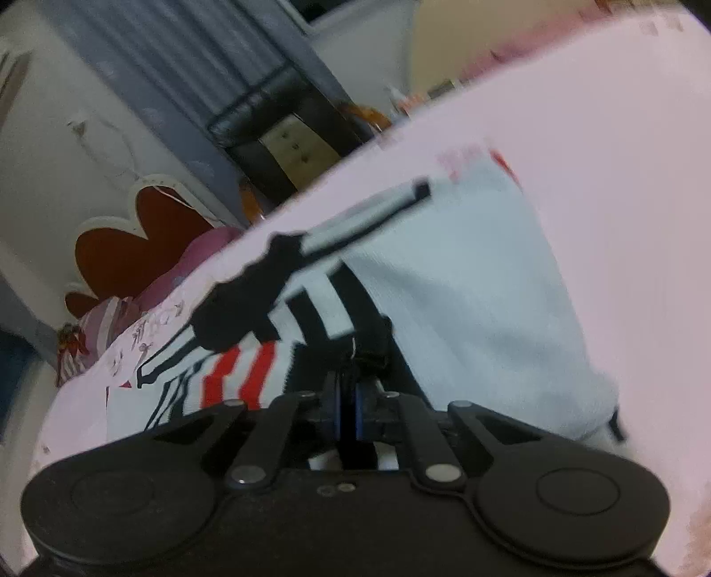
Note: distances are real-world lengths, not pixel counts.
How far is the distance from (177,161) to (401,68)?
115.1 centimetres

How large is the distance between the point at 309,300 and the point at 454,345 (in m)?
0.12

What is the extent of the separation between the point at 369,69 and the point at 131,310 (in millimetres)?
1702

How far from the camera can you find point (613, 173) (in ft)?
0.49

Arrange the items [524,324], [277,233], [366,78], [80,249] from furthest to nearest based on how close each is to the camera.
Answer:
[80,249] → [366,78] → [277,233] → [524,324]

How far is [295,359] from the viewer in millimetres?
204

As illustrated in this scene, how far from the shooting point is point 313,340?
21.3 cm

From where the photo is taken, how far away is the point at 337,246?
0.27 meters

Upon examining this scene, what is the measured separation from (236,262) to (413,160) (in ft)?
0.73

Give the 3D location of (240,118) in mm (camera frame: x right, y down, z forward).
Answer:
(-412, -697, 1068)

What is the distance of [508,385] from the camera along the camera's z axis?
0.13 meters

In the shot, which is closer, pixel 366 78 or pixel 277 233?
pixel 277 233

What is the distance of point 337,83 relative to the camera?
113.7 centimetres

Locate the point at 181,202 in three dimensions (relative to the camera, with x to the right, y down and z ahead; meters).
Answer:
(-0.837, -0.500, 1.453)

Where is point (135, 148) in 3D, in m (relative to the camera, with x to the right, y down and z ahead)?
(-1.060, -0.766, 1.256)

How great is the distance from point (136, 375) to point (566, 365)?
44.9 centimetres

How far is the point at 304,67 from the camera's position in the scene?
1062 millimetres

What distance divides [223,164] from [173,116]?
13.15 inches

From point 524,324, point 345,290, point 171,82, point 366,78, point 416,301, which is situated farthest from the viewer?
point 366,78

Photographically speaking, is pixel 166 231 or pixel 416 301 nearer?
pixel 416 301

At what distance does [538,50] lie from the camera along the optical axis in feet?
2.99

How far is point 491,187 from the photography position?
0.21m

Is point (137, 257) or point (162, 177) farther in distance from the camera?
point (137, 257)
